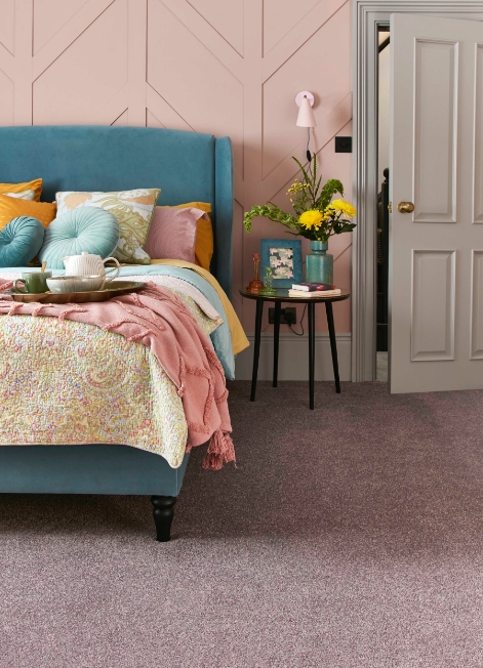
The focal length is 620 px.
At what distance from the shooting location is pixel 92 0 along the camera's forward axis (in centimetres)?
343

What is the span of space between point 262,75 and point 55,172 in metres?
1.27

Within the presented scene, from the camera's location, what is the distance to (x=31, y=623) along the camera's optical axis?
126 cm

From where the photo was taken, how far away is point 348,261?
3567 millimetres

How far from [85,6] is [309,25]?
124cm

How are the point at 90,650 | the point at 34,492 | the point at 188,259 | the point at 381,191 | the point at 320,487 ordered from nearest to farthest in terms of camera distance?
1. the point at 90,650
2. the point at 34,492
3. the point at 320,487
4. the point at 188,259
5. the point at 381,191

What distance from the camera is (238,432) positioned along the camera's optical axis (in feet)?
8.54

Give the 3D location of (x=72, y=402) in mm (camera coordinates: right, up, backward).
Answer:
(-398, -161, -1467)

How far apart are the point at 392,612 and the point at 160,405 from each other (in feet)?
2.20

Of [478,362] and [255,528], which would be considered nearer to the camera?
[255,528]

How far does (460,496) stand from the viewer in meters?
1.92

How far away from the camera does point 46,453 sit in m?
1.56

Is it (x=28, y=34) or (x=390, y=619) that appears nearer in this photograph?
(x=390, y=619)

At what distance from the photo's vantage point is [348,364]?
3598 mm

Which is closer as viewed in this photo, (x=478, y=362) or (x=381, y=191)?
(x=478, y=362)

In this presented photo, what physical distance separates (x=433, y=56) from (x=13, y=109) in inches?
90.6

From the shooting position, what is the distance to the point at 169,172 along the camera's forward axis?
3397mm

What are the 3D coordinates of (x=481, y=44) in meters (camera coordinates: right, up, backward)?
(1.28, 1.54, -3.30)

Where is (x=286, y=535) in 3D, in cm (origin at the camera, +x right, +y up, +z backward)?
(12, -54, -166)

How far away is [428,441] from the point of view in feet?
8.14

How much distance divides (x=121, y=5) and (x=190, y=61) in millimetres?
482

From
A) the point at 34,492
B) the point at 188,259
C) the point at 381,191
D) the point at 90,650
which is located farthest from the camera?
the point at 381,191

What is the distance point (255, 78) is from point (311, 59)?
33 cm
